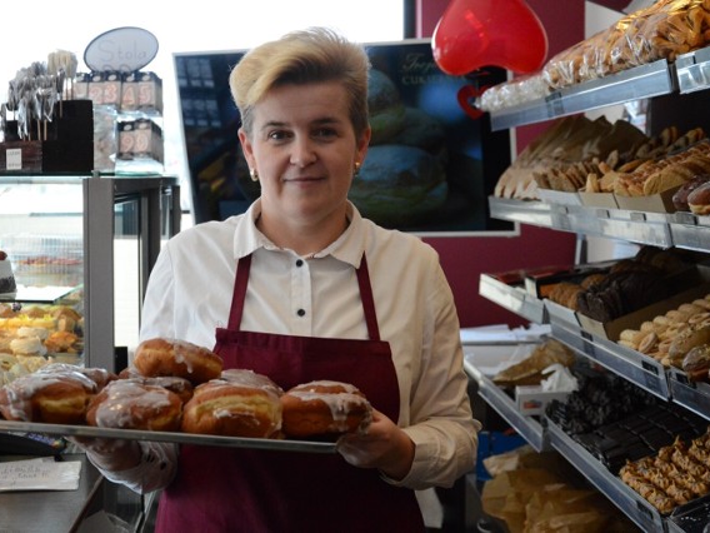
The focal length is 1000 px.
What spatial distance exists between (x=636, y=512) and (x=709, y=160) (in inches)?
34.7

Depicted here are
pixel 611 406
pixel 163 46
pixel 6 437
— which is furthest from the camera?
pixel 163 46

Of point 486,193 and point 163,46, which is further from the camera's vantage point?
point 163,46

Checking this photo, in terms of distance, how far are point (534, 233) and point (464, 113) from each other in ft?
5.07

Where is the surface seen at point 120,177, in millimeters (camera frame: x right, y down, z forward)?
(-665, -254, 2821)

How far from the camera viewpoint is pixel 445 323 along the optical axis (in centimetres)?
198

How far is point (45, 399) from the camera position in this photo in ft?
4.77

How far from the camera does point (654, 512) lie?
7.57 ft

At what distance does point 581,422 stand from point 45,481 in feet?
5.15

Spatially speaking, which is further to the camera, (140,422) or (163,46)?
(163,46)

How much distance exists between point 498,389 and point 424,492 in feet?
2.14

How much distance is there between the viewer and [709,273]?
3.00m

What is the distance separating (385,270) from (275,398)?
1.74 ft

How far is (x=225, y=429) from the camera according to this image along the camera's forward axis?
4.74 ft

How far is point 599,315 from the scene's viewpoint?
2759mm

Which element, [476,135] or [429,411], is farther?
[476,135]

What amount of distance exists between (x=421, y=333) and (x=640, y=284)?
108cm

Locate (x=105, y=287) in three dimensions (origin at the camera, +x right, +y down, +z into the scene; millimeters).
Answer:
(-654, 54, 2606)

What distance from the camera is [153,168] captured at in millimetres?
3471

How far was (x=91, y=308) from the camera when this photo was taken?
8.58 feet

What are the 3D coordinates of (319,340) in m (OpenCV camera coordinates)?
(-0.07, 0.14, 1.86)

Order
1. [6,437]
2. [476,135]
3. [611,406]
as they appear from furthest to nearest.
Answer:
[476,135], [611,406], [6,437]

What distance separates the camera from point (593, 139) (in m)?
3.53
